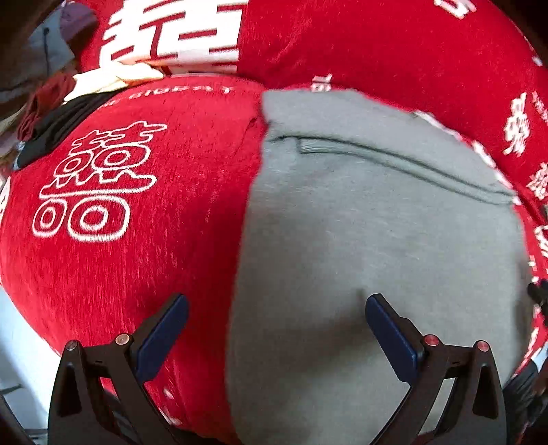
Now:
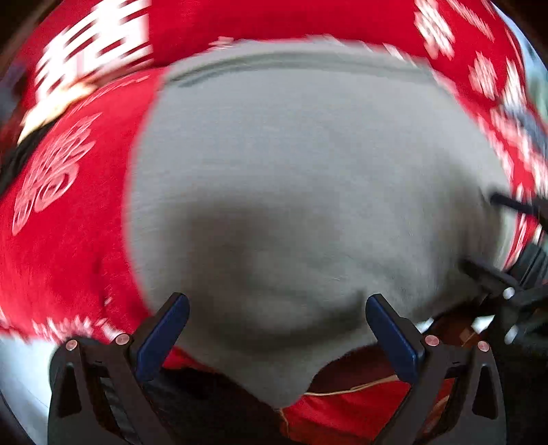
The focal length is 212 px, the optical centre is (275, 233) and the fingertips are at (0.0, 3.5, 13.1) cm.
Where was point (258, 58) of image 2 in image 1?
[376, 150]
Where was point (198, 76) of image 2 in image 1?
[311, 146]
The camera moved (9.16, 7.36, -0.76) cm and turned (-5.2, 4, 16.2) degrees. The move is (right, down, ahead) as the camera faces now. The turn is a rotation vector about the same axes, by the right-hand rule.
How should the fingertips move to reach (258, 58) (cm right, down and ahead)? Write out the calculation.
Same point in image 1: (376, 150)
Lens distortion: too large to triangulate
Depth ≈ 16.8 cm
Right of the camera ≈ -1.8 cm
Down from the camera ≈ -18.7 cm
From the fingertips = (right, down, depth) − fingertips = (-1.8, -18.7, 16.8) − (0.0, 3.5, 13.1) = (-1.8, -22.2, 3.7) cm
Would the fingertips close on that exact spot? no
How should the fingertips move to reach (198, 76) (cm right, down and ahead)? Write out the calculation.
Same point in image 1: (311, 146)
Lens distortion: too large to triangulate
Depth ≈ 16.2 cm
Right of the camera ≈ -7.9 cm
Down from the camera ≈ -16.0 cm
From the fingertips = (right, down, depth) − fingertips = (-7.9, -16.0, 16.2) − (0.0, 3.5, 13.1) = (-7.9, -19.5, 3.1) cm
Would the fingertips close on that exact spot? no
